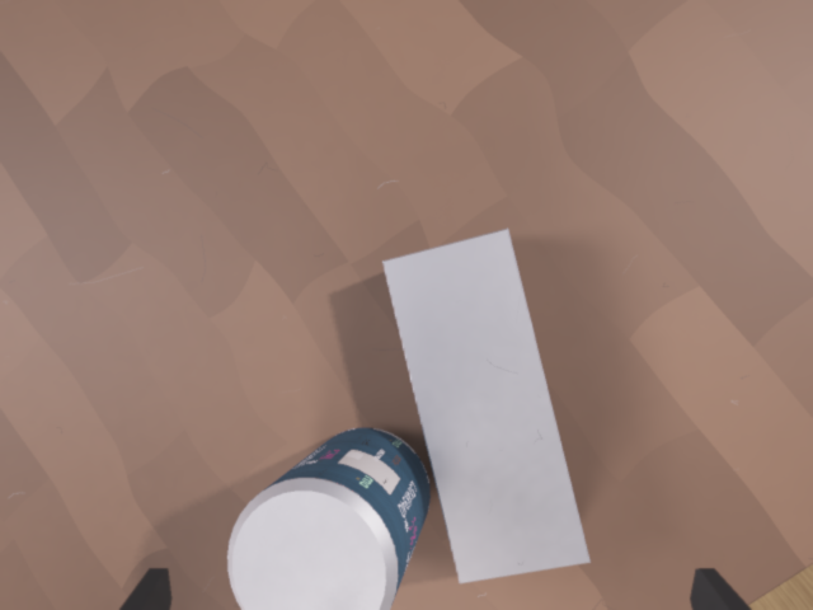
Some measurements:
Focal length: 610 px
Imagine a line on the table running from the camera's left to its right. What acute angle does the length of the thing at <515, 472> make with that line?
roughly 76 deg

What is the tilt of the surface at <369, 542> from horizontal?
roughly 1 deg

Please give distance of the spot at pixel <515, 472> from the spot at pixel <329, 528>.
roughly 98mm

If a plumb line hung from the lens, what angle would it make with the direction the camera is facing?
roughly 10 deg

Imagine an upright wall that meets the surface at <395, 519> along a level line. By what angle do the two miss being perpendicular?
roughly 90 deg

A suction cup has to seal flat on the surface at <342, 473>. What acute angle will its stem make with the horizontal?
roughly 0 deg

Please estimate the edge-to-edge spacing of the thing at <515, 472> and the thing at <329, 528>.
roughly 11mm

